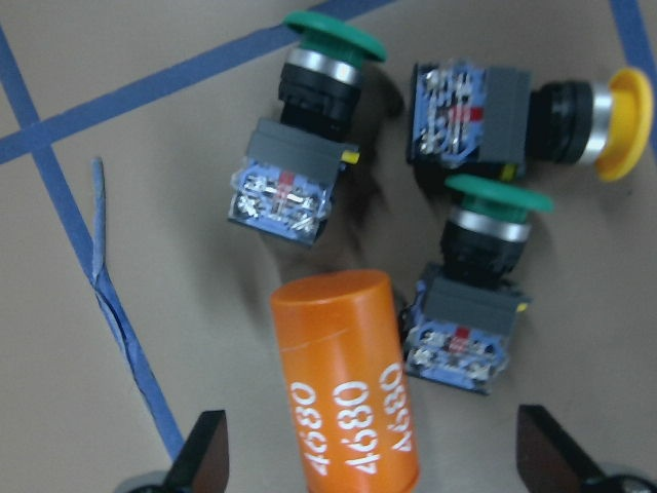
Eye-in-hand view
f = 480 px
The lateral shift required before the jaws line up with the orange cylinder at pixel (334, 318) is one centimetre to the left.
To face the orange cylinder head-on, the arm should shift in its camera frame up.
